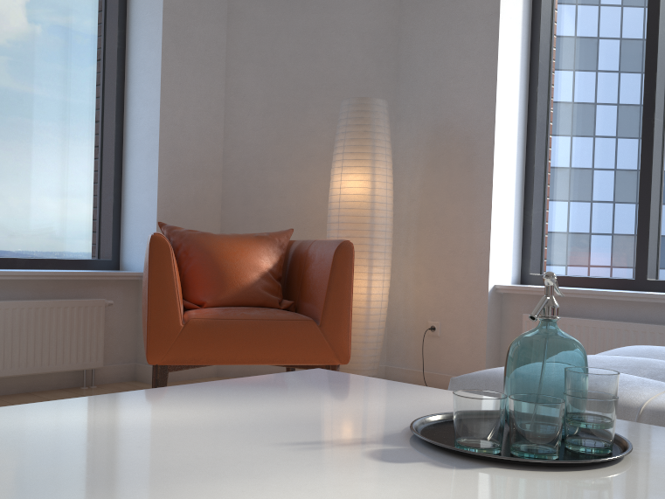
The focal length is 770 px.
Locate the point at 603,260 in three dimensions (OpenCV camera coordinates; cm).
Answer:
(143, 6, 419)

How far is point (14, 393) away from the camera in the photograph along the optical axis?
145 inches

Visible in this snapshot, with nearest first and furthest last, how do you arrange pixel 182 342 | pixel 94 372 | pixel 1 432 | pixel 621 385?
pixel 1 432 → pixel 621 385 → pixel 182 342 → pixel 94 372

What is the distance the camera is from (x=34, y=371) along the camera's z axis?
365 cm

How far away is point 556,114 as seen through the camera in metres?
4.39

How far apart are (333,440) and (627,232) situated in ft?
11.0

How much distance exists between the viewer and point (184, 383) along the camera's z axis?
4184 millimetres

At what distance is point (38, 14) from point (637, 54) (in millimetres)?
3144

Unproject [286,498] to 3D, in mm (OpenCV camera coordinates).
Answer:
(-53, 284, 872)

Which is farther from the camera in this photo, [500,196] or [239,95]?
[239,95]

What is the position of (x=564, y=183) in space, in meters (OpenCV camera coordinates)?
(1.28, -0.36, 4.35)

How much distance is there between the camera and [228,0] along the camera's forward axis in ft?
14.7

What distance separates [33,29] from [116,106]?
1.89 feet

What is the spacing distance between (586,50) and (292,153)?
5.56 ft

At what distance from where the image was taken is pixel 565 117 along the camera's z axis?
4.36 metres

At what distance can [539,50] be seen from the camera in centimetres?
433

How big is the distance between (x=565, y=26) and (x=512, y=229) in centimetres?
116

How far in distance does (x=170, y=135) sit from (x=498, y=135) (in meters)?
1.75

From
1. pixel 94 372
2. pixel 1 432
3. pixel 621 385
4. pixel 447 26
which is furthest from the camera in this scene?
pixel 447 26

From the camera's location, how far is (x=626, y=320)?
3.78 metres

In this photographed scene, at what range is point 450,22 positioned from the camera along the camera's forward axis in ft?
14.2

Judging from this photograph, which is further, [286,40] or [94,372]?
[286,40]

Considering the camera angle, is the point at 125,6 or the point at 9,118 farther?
the point at 125,6
